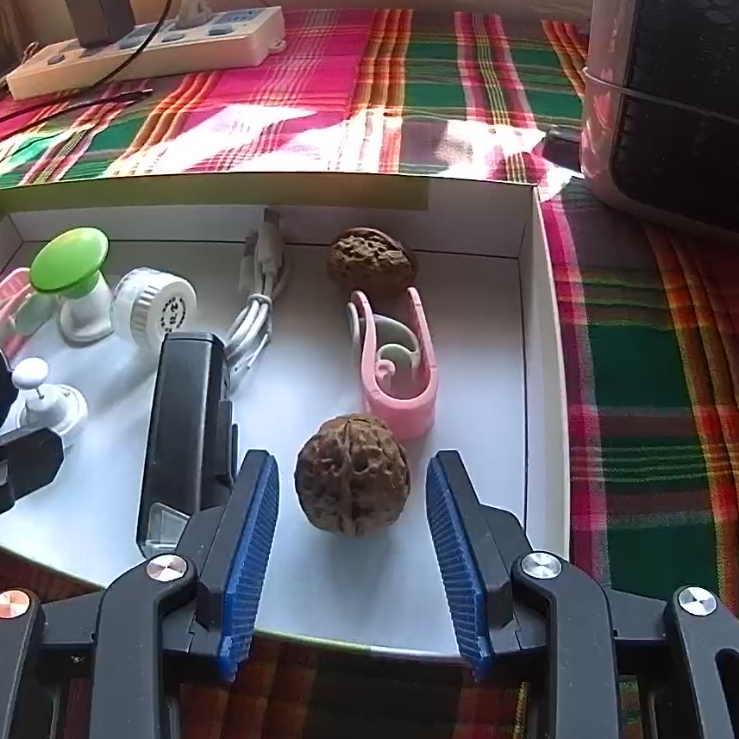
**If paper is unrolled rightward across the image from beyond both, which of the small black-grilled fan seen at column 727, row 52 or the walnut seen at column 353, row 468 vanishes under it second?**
The small black-grilled fan

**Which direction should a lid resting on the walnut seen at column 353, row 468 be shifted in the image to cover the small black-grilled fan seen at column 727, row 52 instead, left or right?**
Right

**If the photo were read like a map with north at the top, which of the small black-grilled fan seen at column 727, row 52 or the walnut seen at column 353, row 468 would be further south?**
The walnut

